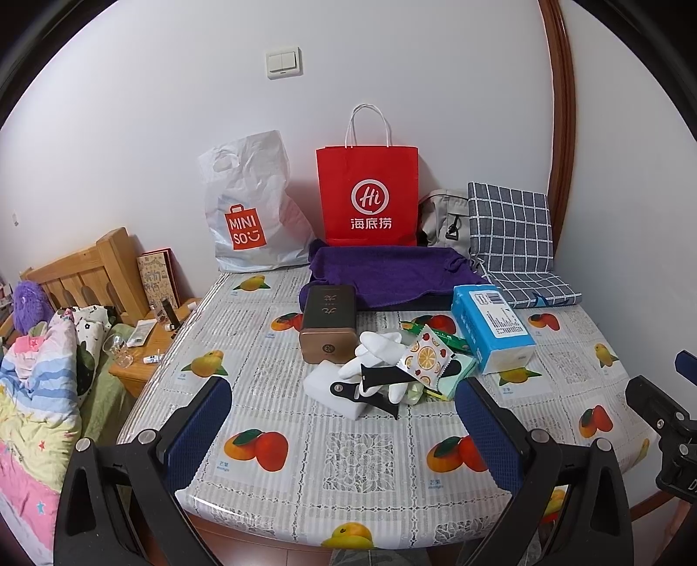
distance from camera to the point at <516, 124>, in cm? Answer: Maybe 51.7 centimetres.
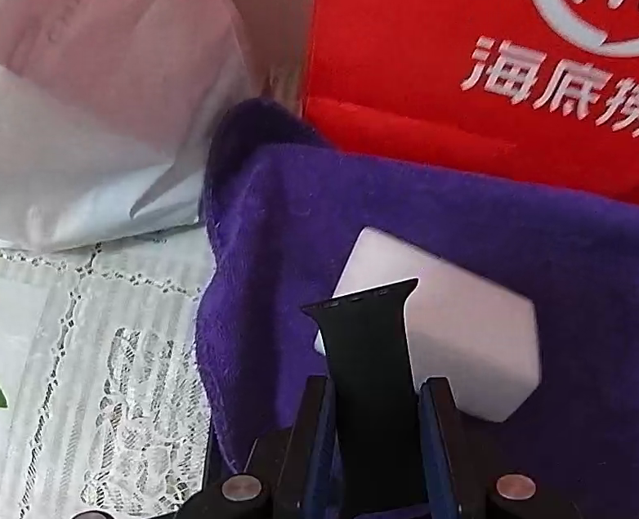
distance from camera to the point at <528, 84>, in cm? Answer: Maybe 19.0 centimetres.
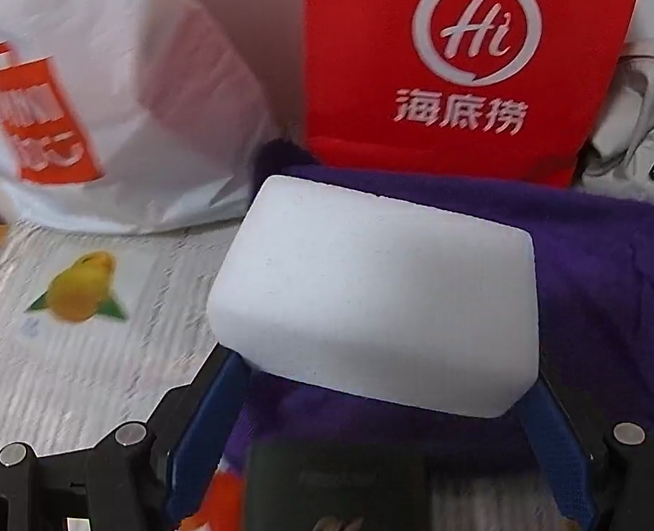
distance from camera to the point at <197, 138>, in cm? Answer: Maybe 26.4 centimetres.
